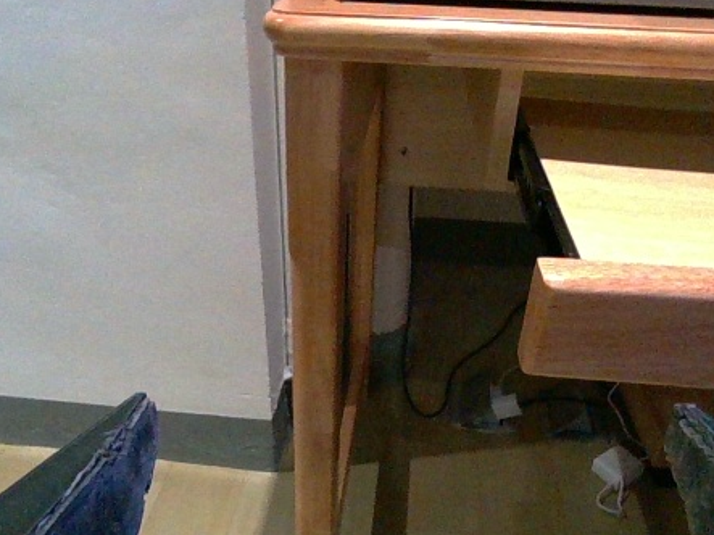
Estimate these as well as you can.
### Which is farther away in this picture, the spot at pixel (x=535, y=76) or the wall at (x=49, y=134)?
wall at (x=49, y=134)

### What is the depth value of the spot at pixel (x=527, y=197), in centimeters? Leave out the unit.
37.2

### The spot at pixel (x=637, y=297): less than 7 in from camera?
No.

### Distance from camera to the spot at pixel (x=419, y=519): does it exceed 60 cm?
Yes.

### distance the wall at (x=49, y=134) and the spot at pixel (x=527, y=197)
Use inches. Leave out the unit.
23.0

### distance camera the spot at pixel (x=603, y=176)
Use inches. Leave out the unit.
14.2

